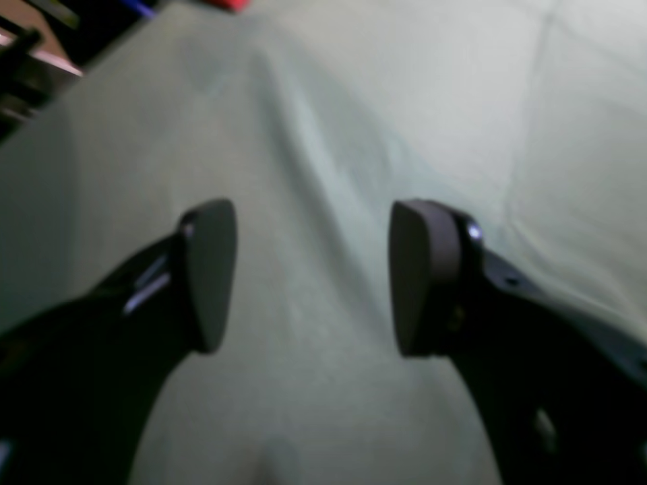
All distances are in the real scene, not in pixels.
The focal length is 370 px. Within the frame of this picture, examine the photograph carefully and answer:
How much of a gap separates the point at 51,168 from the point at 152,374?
0.817 feet

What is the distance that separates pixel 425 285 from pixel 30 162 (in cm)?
29.8

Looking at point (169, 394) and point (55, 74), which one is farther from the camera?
point (55, 74)

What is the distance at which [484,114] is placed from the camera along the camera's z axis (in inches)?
11.87

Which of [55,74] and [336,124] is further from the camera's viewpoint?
[55,74]

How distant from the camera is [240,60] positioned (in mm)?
319

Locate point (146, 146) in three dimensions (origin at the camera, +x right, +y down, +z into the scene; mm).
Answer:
(-131, -71, 269)

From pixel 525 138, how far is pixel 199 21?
308mm

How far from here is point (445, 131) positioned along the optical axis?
11.42 inches

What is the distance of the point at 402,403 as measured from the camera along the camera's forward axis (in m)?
0.193

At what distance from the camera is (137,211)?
242 millimetres

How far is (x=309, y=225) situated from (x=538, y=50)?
0.954 feet

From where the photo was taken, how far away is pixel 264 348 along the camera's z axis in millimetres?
204

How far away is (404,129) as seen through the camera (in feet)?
0.950

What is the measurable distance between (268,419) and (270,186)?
0.487ft

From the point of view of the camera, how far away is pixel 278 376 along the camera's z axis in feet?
0.647

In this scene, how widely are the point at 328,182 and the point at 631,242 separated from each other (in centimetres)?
21.0

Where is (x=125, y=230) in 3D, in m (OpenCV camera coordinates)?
(-0.129, -0.008, 0.235)

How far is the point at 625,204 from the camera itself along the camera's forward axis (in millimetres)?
266

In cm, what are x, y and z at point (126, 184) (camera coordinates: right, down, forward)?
(-13.7, -4.0, 25.2)

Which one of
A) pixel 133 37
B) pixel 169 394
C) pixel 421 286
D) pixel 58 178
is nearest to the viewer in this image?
pixel 421 286

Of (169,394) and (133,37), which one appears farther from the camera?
(133,37)

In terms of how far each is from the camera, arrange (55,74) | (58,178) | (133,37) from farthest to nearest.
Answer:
(55,74) > (133,37) > (58,178)
